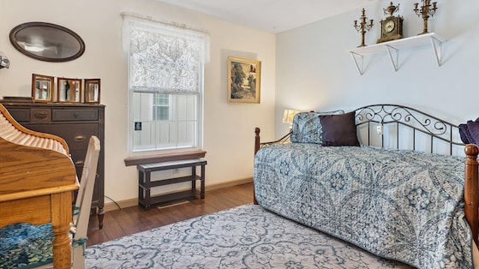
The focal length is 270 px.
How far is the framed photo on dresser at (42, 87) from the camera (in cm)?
252.1
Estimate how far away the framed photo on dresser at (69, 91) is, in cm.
266.2
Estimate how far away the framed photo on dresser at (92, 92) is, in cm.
275.0
